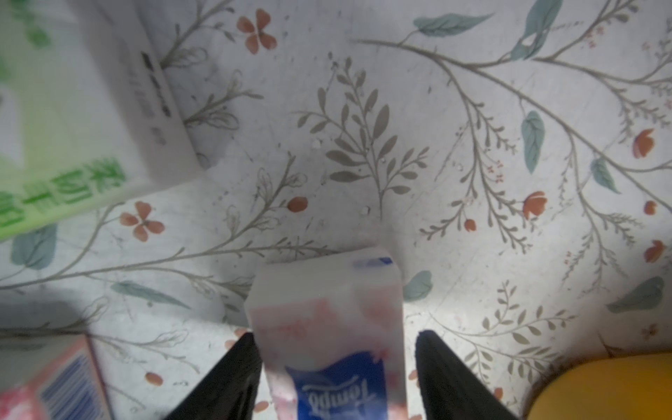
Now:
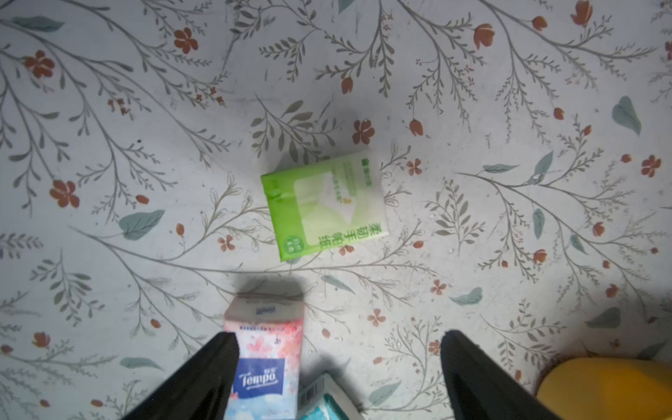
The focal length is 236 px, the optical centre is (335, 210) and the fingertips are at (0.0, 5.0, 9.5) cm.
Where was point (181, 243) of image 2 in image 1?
out of view
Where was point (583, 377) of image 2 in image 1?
[598, 387]
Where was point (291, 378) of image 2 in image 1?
out of view
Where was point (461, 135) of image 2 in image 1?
out of view
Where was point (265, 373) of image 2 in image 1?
out of view
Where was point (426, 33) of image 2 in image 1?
out of view
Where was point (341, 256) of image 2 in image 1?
[142, 243]
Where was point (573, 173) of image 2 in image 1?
[605, 27]
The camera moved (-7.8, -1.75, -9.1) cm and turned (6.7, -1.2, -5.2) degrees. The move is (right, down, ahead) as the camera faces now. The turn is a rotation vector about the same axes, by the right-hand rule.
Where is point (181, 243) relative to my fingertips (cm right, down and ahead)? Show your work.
Match in image 1: out of view, so can't triangulate
Estimated depth ≈ 17.1 cm
Right of the camera ≈ -11.2 cm
Down from the camera ≈ 2.2 cm
Offset = (right, down, depth) - fingertips = (-11.2, 2.2, 17.1) - (0.0, 5.0, 9.5) = (-11.2, -2.8, 7.6) cm
Between the fingers? no
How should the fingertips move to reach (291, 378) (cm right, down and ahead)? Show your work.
Match in image 1: out of view, so can't triangulate
Estimated depth ≈ 16.1 cm
Right of the camera ≈ -3.0 cm
Down from the camera ≈ 10.8 cm
Offset = (right, down, depth) - fingertips = (-3.0, 10.8, 16.1) - (0.0, 5.0, 9.5) = (-3.0, 5.8, 6.6) cm
Between the fingers? no
